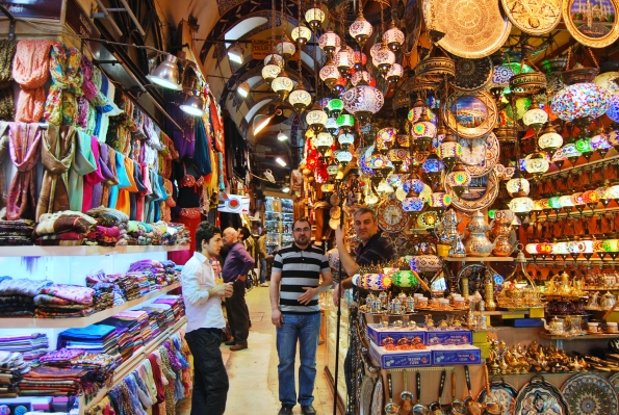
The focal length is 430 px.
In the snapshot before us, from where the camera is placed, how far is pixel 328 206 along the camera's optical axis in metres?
9.26

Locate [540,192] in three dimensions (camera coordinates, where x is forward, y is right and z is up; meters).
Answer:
(7.51, 4.02, 0.25)

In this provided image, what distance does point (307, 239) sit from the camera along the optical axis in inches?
139

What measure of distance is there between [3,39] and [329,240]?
6.83m

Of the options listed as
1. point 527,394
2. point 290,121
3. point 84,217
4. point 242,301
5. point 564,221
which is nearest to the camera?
point 84,217

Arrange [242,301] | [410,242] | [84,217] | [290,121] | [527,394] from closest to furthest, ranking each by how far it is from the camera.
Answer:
1. [84,217]
2. [527,394]
3. [410,242]
4. [242,301]
5. [290,121]

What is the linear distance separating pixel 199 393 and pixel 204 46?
245 inches

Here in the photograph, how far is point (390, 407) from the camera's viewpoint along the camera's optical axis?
2228 millimetres

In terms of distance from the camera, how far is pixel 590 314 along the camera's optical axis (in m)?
3.28

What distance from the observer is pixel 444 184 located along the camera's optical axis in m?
4.14

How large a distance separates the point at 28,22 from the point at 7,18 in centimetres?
12

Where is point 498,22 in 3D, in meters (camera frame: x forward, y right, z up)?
(3.10, 1.36, 1.33)

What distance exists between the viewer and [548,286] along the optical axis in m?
4.34

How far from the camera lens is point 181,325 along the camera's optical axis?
411 cm

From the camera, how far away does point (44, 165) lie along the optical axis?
2.46 metres

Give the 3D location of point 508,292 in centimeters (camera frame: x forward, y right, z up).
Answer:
(312, 143, -62)

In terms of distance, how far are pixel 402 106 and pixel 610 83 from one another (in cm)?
200

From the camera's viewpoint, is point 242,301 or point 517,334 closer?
point 517,334

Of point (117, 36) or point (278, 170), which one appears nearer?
point (117, 36)

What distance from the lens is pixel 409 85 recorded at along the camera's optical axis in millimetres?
3975

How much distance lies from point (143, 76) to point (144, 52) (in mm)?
329

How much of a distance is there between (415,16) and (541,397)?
299cm

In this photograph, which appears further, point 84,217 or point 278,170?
point 278,170
